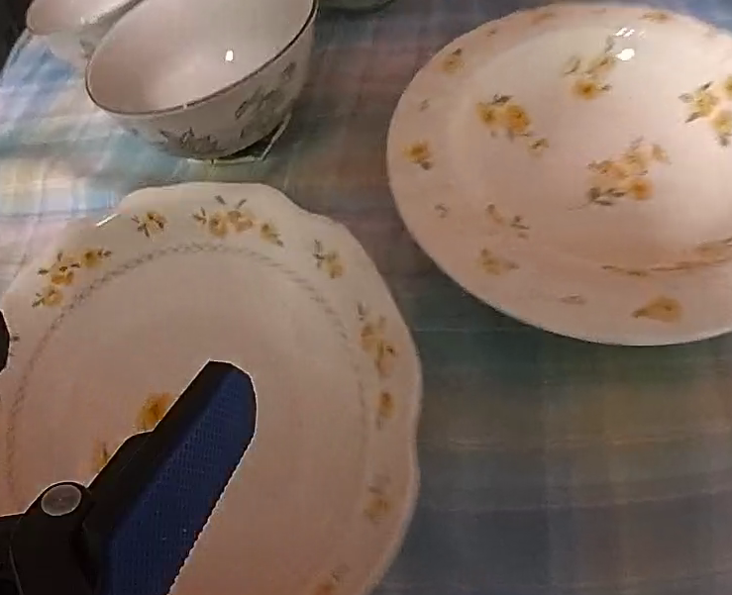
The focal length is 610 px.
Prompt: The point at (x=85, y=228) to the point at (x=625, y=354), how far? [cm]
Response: 24.1 cm.

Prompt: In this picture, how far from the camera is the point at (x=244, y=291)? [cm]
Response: 25.3 cm.

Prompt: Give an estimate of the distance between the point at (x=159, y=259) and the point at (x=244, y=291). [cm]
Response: 4.7 cm.

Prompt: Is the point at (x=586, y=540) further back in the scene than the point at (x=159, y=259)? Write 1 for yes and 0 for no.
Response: 0

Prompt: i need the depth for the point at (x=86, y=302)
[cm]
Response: 26.4 cm.

